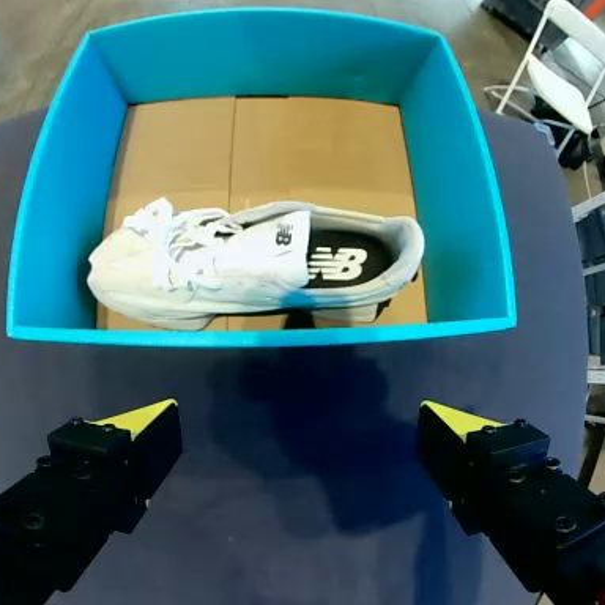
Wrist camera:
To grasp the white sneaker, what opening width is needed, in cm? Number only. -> 7.9
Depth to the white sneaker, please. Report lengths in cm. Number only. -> 21.8
